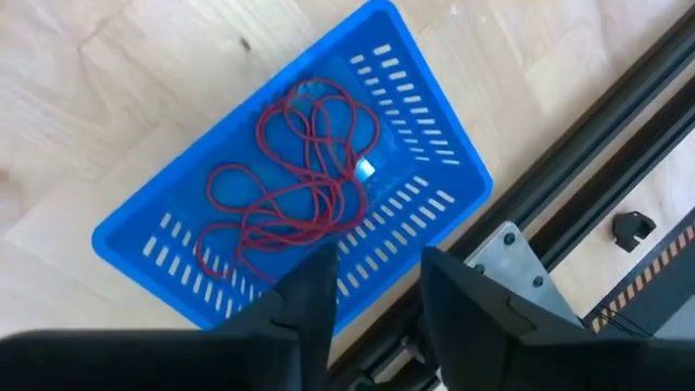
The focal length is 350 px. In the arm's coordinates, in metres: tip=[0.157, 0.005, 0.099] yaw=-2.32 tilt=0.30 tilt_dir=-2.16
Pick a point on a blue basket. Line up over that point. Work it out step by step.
Blue basket: pixel (294, 218)
Where the gripper would land: (313, 174)
Gap right in the image ≈ -0.012 m
Gap up in the image ≈ -0.026 m
Image right, in the arm's axes = (cos(yaw), sin(yaw)) = (cos(-2.32), sin(-2.32)) = (-0.681, -0.732)
Image up, in the arm's axes = (-sin(yaw), cos(yaw)) = (0.732, -0.681)
Move = gap right · image right + gap up · image up = -0.012 · (-0.681, -0.732) + (-0.026) · (0.732, -0.681) = (-0.011, 0.026) m
Target = tip + move = (0.157, 0.005) + (-0.011, 0.026) = (0.146, 0.031) m
Distance to move = √((-0.011)² + 0.026²) = 0.028 m
Already lined up (within 0.02 m)? 0.028 ≥ 0.02, so no
